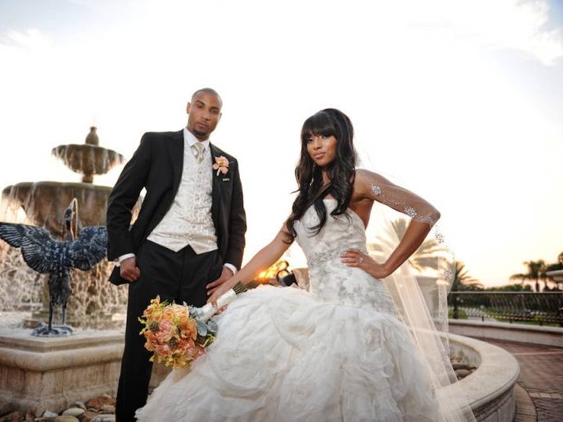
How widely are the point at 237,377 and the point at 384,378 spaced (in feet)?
2.17

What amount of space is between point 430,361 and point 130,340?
6.53ft

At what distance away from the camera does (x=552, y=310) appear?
12997mm

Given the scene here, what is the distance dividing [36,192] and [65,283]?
13.0ft

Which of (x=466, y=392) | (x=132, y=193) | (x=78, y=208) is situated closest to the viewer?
(x=132, y=193)

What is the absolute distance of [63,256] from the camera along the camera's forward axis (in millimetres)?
4497

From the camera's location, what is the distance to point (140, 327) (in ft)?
8.36

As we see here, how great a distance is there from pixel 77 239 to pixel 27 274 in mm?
6165

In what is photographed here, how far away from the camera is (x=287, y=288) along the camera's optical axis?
2436mm

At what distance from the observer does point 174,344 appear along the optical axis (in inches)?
74.7

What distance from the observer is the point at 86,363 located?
13.4ft

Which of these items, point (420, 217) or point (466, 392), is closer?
point (420, 217)

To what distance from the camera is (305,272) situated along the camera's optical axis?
10.7 ft

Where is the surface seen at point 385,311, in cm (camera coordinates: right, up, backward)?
(58, -56, -219)

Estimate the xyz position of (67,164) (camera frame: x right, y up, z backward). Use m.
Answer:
(-4.89, 1.07, -8.79)

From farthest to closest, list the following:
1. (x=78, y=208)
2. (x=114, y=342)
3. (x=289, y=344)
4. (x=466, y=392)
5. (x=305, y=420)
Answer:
(x=78, y=208)
(x=114, y=342)
(x=466, y=392)
(x=289, y=344)
(x=305, y=420)

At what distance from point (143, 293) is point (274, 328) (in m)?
1.07

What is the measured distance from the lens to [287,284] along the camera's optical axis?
382 centimetres

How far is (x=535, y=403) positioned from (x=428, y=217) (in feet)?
14.3

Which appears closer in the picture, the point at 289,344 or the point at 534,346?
the point at 289,344

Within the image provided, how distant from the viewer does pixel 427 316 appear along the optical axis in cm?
271

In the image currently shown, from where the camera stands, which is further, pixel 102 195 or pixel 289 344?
pixel 102 195

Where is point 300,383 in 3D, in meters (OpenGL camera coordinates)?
(0.08, -0.76, -1.72)
